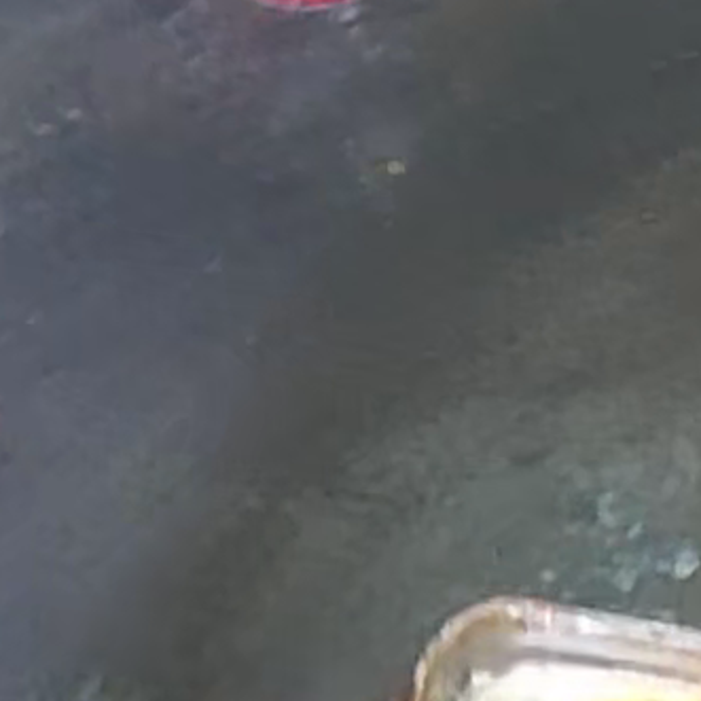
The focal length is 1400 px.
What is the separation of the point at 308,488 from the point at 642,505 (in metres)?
0.342

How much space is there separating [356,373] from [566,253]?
286mm

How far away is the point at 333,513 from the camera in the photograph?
1431 mm

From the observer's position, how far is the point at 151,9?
173.2 cm

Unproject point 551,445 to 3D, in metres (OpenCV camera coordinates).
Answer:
(0.212, 0.100, 1.474)

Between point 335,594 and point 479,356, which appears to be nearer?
point 335,594

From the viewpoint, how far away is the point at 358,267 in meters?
1.591

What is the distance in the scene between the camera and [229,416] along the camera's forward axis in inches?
58.96

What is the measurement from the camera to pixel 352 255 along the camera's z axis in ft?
5.258

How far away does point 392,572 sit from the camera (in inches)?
54.26

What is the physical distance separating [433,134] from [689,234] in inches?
12.92

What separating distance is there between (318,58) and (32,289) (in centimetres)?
44.7

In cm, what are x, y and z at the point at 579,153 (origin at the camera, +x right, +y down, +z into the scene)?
(27.8, -23.9, 167.5)

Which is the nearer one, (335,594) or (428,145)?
(335,594)

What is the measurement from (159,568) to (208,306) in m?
0.318

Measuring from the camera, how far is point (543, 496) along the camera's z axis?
1.440 meters

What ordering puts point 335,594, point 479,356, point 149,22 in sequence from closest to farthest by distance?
point 335,594 → point 479,356 → point 149,22

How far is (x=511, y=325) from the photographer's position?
1551 mm

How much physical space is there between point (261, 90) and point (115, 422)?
0.461 metres

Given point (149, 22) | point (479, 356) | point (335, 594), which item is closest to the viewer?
point (335, 594)

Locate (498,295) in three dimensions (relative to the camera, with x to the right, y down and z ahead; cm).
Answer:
(16.7, -6.2, 157.2)

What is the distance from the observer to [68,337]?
1.552 m

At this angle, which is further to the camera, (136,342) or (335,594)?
(136,342)
